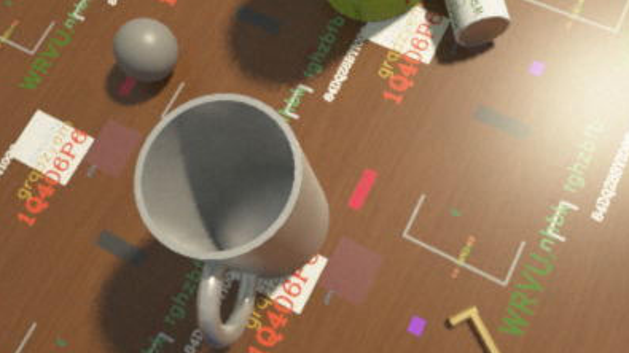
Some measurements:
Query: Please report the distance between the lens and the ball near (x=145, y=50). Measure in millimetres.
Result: 328 millimetres
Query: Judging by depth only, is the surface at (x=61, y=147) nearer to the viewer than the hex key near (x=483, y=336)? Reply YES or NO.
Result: NO
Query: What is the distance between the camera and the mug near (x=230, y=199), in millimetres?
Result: 330 millimetres
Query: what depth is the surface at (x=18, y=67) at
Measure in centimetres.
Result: 38.0 centimetres
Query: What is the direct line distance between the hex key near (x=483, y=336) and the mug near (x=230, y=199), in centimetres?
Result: 16.6 centimetres
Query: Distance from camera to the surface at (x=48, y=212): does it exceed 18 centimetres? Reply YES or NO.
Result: YES
